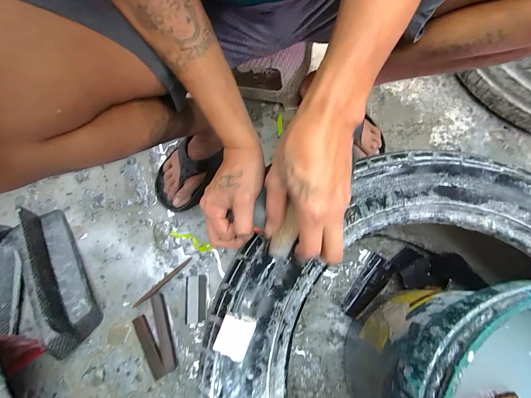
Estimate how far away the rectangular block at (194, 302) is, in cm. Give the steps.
Endpoints: (196, 275), (195, 323)
True size ≈ 9.4 cm
Size in pixels = √((196 − 195)² + (323 − 275)²) = 48 px
Focal length ≈ 250 px
Depth = focal length × true size / size in pixels = 250 × 9.4 / 48 = 49.0 cm
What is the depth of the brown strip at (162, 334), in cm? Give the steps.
Endpoints: (158, 292), (170, 372)
True size ≈ 15.3 cm
Size in pixels = √((170 − 158)² + (372 − 292)²) = 81 px
Depth = focal length × true size / size in pixels = 250 × 15.3 / 81 = 47.2 cm
